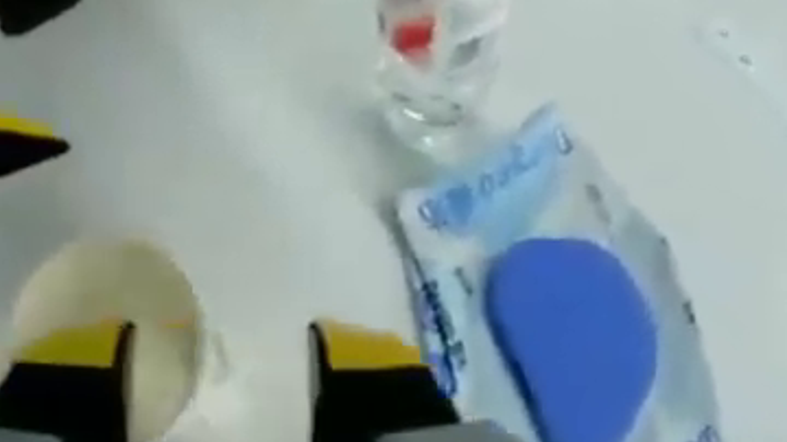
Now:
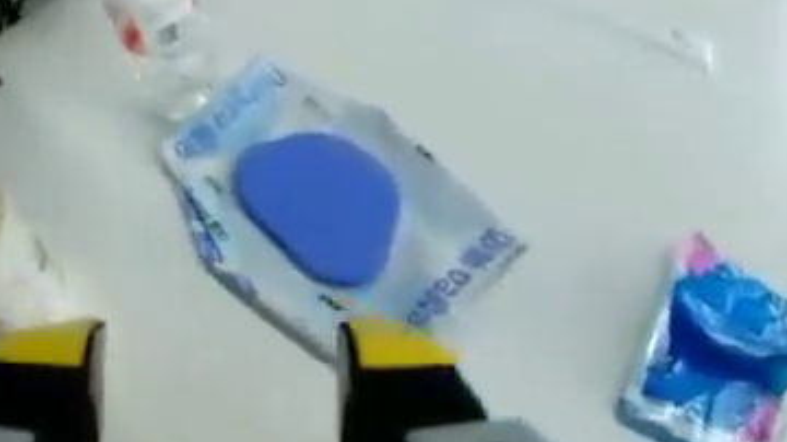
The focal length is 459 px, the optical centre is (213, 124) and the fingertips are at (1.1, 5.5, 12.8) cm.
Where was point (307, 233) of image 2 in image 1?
[556, 387]
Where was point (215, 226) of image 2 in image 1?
[457, 349]
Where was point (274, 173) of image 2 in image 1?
[536, 288]
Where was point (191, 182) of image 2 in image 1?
[437, 273]
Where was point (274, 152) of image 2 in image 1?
[542, 255]
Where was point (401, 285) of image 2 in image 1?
out of view
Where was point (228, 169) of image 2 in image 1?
[484, 265]
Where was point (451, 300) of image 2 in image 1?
out of view
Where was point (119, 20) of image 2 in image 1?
[404, 7]
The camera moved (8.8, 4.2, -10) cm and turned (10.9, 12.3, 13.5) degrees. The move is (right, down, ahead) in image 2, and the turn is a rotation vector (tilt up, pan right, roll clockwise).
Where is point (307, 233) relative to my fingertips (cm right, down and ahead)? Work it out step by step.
In image 1: (556, 387)
Lens distortion: too large to triangulate
Depth by eye ≈ 23.0 cm
Right of the camera ≈ 4.9 cm
Down from the camera ≈ 5.6 cm
Offset = (right, down, depth) - fingertips = (4.9, 5.6, 23.0) - (1.1, 5.5, 12.8) = (3.8, 0.1, 10.2) cm
Is that point where the fingertips would close? no
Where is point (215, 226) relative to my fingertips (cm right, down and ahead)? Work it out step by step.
In image 1: (457, 349)
Lens distortion: too large to triangulate
Depth by eye ≈ 25.5 cm
Right of the camera = (x - centre x) × depth / focal length = (215 - 213) × 25.5 / 459 = 0.1 cm
Down from the camera = (y - centre y) × depth / focal length = (226 - 124) × 25.5 / 459 = 5.7 cm
Offset = (right, down, depth) - fingertips = (0.1, 5.7, 25.5) - (1.1, 5.5, 12.8) = (-1.0, 0.2, 12.7) cm
Is that point where the fingertips would close? no
